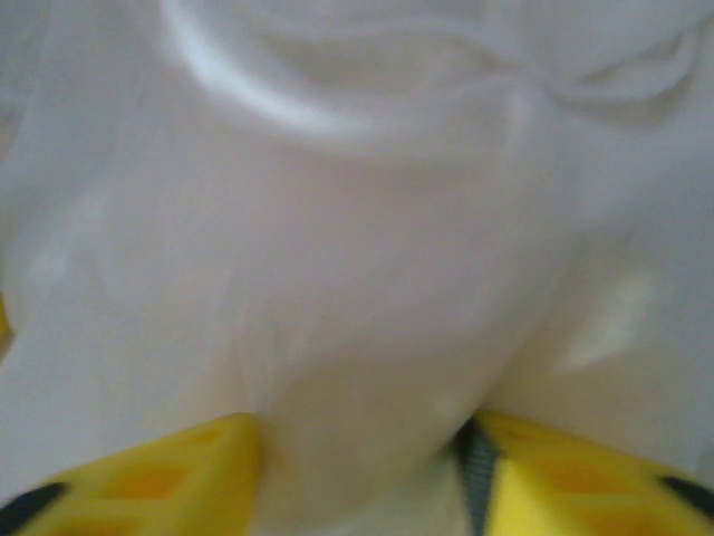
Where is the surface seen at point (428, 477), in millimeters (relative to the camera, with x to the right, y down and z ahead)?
(17, 47, 99)

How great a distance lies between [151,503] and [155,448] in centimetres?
1.6

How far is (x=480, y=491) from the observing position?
0.080 metres

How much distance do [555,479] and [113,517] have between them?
6.4 cm

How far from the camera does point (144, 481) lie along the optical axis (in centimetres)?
7.1

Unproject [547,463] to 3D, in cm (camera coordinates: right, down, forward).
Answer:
(3.1, 3.1, 7.0)

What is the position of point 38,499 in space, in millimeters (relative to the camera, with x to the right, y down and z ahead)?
(-44, 32, 61)

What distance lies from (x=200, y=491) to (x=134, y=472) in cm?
1.5

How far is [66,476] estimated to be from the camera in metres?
0.067

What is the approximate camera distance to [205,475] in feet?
0.219

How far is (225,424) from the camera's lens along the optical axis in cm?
8.4

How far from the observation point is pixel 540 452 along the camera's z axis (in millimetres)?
71

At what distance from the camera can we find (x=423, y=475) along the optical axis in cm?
9.8

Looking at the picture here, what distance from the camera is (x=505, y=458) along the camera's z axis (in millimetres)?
69

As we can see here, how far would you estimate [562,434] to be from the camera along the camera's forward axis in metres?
0.077
